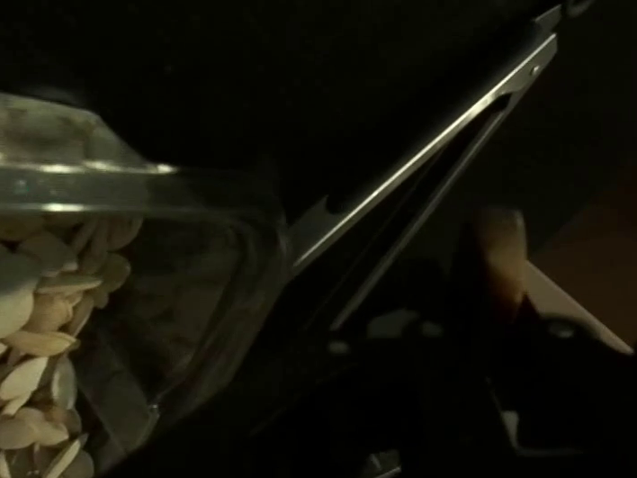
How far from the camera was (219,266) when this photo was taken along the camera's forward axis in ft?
0.587

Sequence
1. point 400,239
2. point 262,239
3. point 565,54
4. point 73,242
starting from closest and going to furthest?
point 262,239
point 73,242
point 400,239
point 565,54

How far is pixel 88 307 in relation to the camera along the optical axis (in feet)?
0.657

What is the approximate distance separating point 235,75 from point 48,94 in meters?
0.059

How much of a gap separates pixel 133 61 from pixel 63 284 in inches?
2.58

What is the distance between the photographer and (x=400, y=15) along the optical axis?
241 mm

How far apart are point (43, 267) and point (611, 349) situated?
14.1 centimetres

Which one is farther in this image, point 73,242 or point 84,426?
point 84,426

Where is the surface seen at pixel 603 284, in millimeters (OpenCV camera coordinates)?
(808, 128, 1861)

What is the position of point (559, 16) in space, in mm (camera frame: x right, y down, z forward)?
(109, -101, 297)

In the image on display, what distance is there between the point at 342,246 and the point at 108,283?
123 millimetres

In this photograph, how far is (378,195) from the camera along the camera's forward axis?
0.872ft

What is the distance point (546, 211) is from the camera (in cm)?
44.2

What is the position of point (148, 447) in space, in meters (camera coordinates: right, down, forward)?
(-0.024, 0.030, 0.095)

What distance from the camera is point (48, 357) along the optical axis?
0.207 m

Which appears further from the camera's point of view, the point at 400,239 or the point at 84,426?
the point at 400,239

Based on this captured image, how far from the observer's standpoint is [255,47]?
8.30 inches

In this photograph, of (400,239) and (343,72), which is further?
(400,239)

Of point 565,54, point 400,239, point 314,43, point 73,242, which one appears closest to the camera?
point 73,242

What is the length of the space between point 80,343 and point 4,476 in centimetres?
5.5

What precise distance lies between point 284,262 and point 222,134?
0.242ft

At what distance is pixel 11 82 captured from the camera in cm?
17.0

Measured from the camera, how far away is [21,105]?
17.2 centimetres
